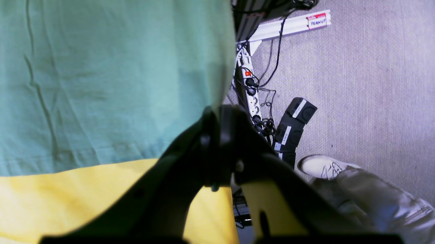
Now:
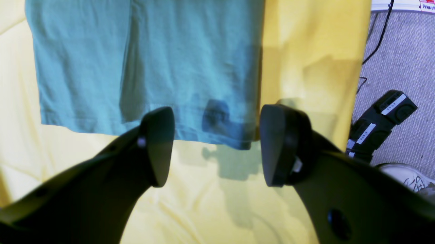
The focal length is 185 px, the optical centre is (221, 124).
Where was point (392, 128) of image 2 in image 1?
[303, 128]
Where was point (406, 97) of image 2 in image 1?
[306, 101]
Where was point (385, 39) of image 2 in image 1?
[282, 59]
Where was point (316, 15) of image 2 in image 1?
[176, 46]
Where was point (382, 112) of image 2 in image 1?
[292, 116]
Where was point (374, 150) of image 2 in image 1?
[296, 148]
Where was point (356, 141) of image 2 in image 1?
[281, 143]
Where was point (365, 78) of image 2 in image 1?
[274, 91]
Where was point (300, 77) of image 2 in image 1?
[176, 93]
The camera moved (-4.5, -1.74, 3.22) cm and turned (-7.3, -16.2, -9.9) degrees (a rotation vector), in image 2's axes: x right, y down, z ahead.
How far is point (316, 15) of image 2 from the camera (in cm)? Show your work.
Same point in image 1: (176, 46)
Lens distortion: small
Corrected for the turn = (176, 46) rotated by (7.3, 16.2, 9.9) degrees = (245, 16)
Shift in x = 245 - 316 = -71 px
Pixels from centre = 245 - 221 = 24 px
Depth = (focal length * move right - pixels from centre * move ahead) / shift = (185 * (-4.5) - 24 * 3.22) / (-71) = (-832.5 - 77.28) / (-71) = -909.78 / (-71) = 12.8 cm
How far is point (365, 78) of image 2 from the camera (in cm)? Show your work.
Same point in image 1: (274, 91)
Lens distortion: small
Corrected for the turn = (274, 91) rotated by (7.3, 16.2, 9.9) degrees = (349, 76)
Shift in x = 349 - 365 = -16 px
Pixels from centre = 349 - 221 = 128 px
Depth = (focal length * move right - pixels from centre * move ahead) / shift = (185 * (-4.5) - 128 * 3.22) / (-16) = (-832.5 - 412.16) / (-16) = -1244.66 / (-16) = 77.8 cm
